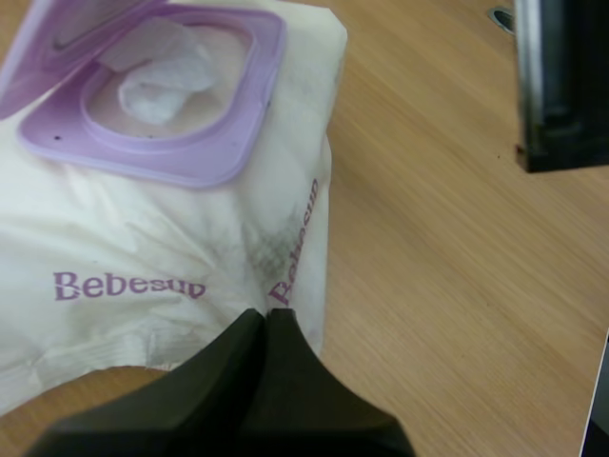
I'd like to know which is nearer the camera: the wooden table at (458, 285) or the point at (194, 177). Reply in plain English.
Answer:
It's the point at (194, 177).
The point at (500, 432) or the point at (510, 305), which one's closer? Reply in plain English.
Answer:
The point at (500, 432) sits closer.
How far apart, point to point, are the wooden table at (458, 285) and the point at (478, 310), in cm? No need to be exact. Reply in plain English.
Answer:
About 2 centimeters apart.
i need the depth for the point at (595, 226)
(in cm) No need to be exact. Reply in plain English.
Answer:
29 centimeters, roughly.
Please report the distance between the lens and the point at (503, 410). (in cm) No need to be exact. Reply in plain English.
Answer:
Approximately 19 centimeters.
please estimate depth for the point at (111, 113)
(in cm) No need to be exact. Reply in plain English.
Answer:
The depth is 11 centimeters.
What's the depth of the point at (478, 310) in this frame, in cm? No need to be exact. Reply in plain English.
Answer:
I'd say 21 centimeters.
